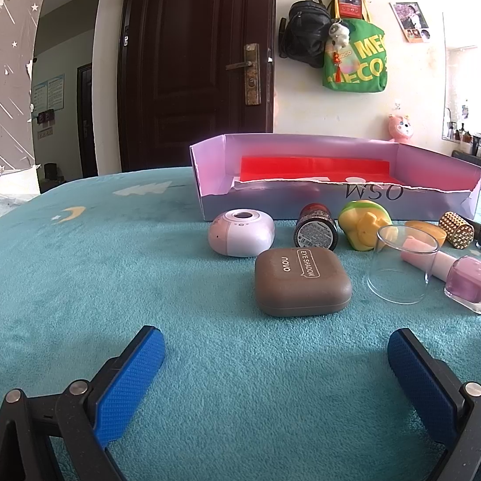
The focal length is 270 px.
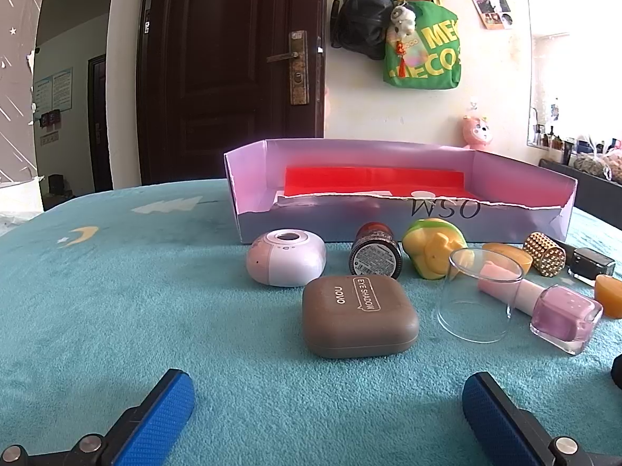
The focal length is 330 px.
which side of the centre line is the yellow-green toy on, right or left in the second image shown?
Right
